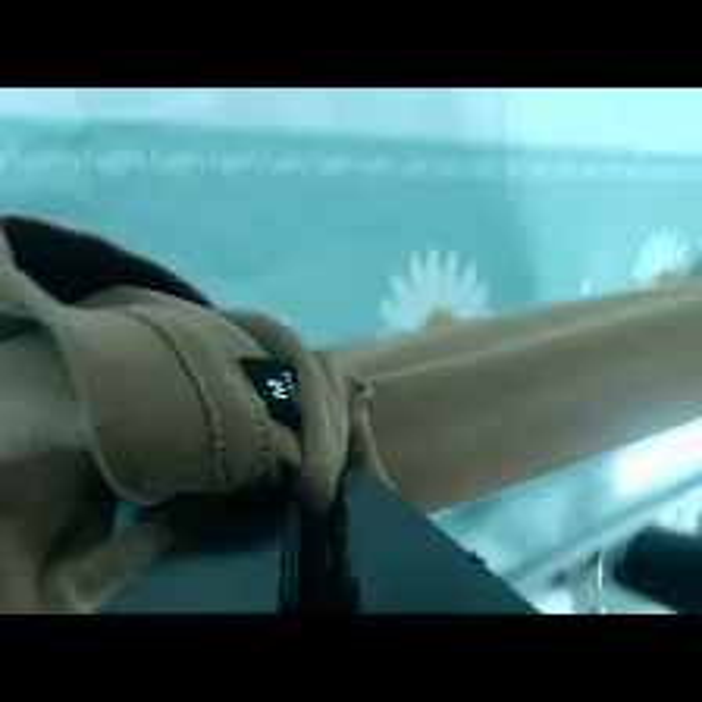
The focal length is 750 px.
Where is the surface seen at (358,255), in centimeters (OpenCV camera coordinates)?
(1.8, -6.1, 42.7)

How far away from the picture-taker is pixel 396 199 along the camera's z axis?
0.444 meters

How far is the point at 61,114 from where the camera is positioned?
32.4cm

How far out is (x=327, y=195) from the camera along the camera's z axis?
1.356 feet

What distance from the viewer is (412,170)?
45.2 centimetres

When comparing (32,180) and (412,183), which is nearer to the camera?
(32,180)

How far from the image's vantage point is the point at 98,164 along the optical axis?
1.099ft

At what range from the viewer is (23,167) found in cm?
31.6

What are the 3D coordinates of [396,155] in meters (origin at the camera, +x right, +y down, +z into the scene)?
(0.041, -0.123, 0.444)

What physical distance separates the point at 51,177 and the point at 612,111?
43.9 cm

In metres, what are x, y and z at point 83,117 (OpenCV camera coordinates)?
(-0.107, -0.108, 0.330)

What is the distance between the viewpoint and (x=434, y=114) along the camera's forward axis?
46.3 cm

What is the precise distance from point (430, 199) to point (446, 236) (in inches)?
1.02

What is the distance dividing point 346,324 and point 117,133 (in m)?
0.157

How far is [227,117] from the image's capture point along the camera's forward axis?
375mm

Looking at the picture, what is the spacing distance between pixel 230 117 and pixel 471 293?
7.66 inches

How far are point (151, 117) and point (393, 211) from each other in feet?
0.504

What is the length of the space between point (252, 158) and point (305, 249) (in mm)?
55

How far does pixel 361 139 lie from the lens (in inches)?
16.86

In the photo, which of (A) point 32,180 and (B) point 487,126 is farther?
(B) point 487,126
